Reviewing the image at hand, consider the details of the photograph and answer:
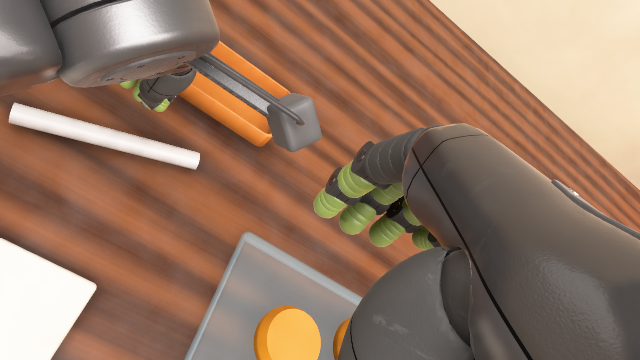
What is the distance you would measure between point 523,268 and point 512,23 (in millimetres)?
1473

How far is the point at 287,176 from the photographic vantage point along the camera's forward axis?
0.513m

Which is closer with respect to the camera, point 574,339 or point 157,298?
point 574,339

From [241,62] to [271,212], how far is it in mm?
181

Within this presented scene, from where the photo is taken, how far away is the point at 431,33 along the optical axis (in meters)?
0.858

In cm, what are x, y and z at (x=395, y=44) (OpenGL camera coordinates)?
(13.3, 24.0, -76.7)

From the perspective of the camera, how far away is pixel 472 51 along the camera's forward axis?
927 mm

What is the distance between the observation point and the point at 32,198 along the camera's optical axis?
35.8 centimetres

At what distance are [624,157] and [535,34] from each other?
2.095 feet

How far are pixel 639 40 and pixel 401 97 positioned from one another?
1.029m

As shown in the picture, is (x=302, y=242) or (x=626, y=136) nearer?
(x=302, y=242)

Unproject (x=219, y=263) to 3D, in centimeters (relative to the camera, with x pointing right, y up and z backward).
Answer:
(-9.8, -8.1, -42.3)

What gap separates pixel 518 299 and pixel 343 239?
447 mm

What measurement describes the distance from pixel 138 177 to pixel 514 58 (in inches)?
53.64

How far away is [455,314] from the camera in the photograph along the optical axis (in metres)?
0.092

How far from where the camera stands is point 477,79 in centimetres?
88.6

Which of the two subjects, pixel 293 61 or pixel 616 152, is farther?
pixel 616 152

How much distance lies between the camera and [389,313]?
9.9cm

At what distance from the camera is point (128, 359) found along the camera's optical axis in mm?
349

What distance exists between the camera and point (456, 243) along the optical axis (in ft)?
0.329

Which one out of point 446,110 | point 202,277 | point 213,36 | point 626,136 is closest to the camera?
point 213,36

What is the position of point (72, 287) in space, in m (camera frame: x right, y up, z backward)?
(-0.193, -0.084, -0.339)

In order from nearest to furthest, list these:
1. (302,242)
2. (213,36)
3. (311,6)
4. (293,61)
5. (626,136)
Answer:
(213,36) < (302,242) < (293,61) < (311,6) < (626,136)
